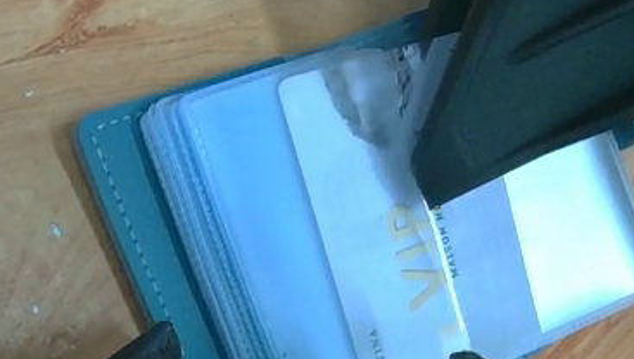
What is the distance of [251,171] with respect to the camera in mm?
166

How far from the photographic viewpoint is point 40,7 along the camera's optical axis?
158 millimetres

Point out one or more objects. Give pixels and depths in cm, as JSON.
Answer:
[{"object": "whitish credit card", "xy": [358, 251], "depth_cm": 17.7}]

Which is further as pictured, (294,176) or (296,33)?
(296,33)

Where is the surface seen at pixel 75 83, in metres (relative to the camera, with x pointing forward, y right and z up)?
(0.159, -0.050, 0.020)

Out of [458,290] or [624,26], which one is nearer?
[624,26]

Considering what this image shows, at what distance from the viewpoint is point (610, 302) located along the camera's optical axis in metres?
0.221

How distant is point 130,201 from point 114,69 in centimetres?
2.9

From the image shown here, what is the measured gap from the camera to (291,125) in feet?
0.569

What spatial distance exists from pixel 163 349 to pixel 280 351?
0.034 m

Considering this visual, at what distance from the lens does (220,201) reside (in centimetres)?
16.0

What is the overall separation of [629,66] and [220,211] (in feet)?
0.314

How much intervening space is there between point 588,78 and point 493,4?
0.095ft

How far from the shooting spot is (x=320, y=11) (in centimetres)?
20.5

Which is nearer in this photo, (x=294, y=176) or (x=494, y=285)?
(x=294, y=176)

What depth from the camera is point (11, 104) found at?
15.0cm

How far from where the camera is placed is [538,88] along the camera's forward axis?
16.8 centimetres

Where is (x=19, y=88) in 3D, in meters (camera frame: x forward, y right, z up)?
(0.152, -0.059, 0.018)
